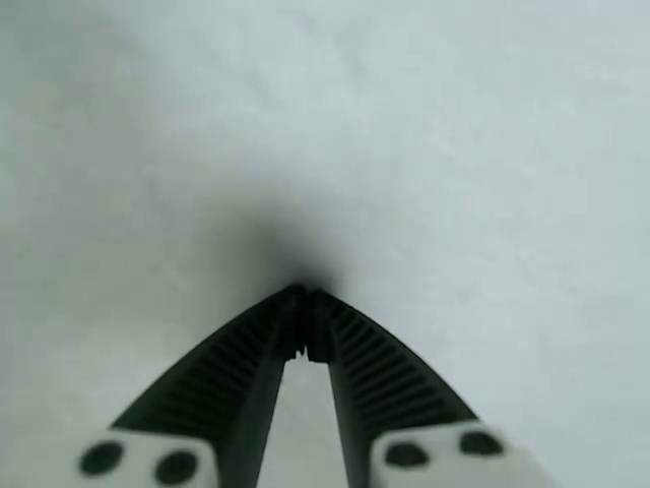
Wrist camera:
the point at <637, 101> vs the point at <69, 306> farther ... the point at <69, 306>
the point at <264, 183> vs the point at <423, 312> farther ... the point at <423, 312>
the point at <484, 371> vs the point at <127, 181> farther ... the point at <484, 371>
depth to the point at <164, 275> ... 14.5 centimeters
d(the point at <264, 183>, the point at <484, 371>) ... 10.1 centimeters
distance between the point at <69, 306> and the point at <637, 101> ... 17.4 centimeters
